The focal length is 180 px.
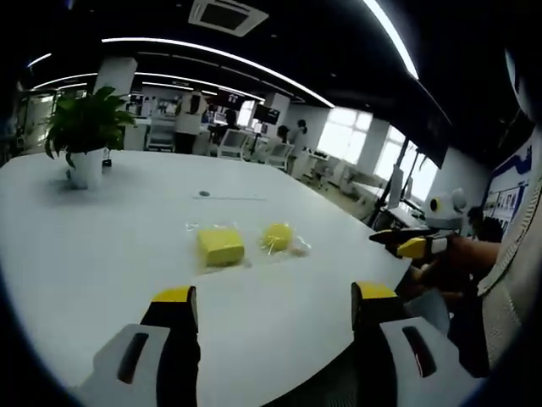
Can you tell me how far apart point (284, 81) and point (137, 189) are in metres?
5.850

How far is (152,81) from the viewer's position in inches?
153.75

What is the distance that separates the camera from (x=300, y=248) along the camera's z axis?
0.478 metres

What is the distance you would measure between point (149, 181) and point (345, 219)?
2.839ft

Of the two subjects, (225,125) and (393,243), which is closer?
(393,243)

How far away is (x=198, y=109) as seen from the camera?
232.5 centimetres

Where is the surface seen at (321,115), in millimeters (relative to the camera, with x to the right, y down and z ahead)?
(1646, -3079, 5638)

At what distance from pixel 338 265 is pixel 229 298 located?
1.021ft

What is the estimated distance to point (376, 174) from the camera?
4.375 metres

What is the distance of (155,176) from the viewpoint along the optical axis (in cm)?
59.5

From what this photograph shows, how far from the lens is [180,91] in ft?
15.409

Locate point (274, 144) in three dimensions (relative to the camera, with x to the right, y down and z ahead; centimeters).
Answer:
(0.4, -105.3, 310.3)

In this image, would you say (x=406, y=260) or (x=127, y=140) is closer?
(x=406, y=260)

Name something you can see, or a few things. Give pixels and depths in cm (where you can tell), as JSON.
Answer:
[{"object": "potted plant", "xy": [84, 131]}, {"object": "glossy white table", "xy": [93, 246]}, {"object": "rounder block", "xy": [277, 236], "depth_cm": 43.2}, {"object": "squarer block", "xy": [220, 246], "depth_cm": 33.3}]

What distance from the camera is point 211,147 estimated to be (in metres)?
2.925

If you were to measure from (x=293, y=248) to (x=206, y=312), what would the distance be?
29.0cm

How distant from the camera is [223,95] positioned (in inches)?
115.66

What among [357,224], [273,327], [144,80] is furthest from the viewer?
[144,80]
